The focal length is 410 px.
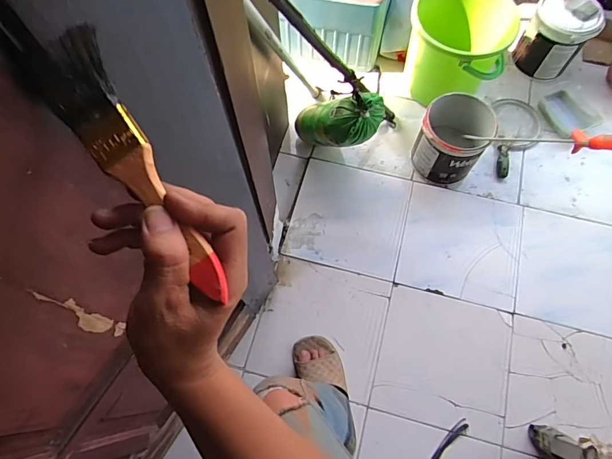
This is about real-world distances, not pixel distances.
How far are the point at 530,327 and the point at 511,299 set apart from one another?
7.8 centimetres

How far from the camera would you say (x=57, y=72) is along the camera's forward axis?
0.727 feet

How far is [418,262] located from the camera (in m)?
1.035

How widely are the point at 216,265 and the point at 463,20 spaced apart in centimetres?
130.3

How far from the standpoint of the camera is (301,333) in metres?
0.985

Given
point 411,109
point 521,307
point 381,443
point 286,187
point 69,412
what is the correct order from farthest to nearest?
point 521,307, point 411,109, point 286,187, point 381,443, point 69,412

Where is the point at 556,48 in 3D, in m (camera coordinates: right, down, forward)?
(0.782, -0.565, 1.278)

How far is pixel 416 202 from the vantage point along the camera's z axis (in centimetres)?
111.4

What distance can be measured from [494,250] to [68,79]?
1043 millimetres

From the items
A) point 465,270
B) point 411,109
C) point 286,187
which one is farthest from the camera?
point 411,109

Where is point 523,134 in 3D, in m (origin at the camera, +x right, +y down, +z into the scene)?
(0.662, -0.290, 1.246)

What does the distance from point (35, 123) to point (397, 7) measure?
134.6 centimetres

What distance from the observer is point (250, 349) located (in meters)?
0.979

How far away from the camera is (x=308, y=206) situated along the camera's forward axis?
111.4 centimetres

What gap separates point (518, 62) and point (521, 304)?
0.858 meters

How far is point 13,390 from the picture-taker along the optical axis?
0.340 m

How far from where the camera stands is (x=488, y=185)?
118.1cm

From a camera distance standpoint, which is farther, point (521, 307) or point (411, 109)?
point (521, 307)

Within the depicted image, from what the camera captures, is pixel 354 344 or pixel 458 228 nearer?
pixel 354 344

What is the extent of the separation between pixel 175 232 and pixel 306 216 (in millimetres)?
878

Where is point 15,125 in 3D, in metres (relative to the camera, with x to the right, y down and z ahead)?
(-0.161, -0.057, 0.227)

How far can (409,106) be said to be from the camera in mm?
1302

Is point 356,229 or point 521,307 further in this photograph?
point 521,307
